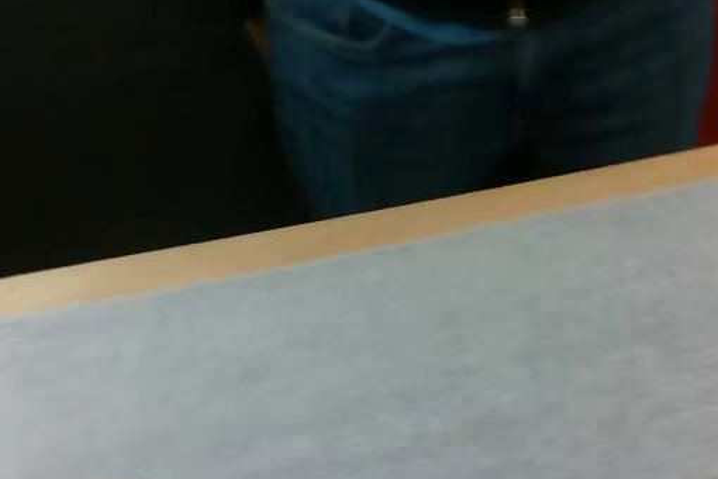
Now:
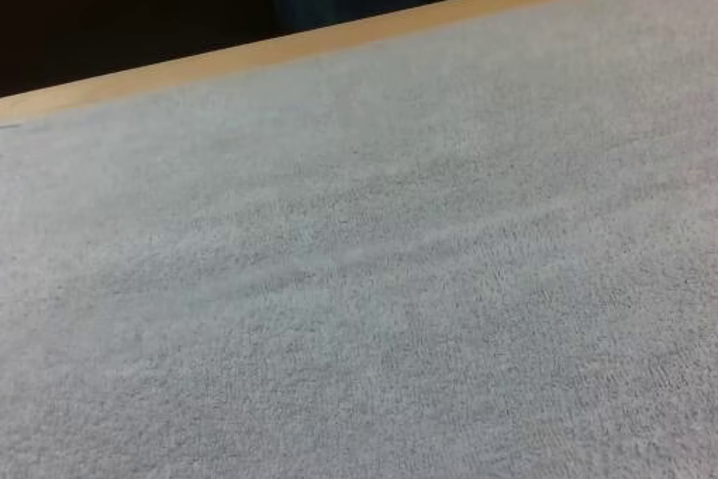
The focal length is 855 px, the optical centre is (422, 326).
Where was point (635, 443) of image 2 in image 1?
out of view
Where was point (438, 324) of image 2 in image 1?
out of view
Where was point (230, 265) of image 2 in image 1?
out of view
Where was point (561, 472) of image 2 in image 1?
out of view
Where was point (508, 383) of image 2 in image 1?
out of view
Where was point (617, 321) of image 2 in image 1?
out of view
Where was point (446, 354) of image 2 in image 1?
out of view
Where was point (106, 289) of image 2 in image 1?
out of view
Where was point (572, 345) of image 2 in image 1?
out of view
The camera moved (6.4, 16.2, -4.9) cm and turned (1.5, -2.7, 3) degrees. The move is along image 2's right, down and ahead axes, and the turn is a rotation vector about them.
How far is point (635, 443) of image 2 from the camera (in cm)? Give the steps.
Match in image 1: out of view, so can't triangulate
Estimated depth: about 28.7 cm
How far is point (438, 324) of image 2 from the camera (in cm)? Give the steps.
Match in image 1: out of view, so can't triangulate
Estimated depth: about 33.1 cm
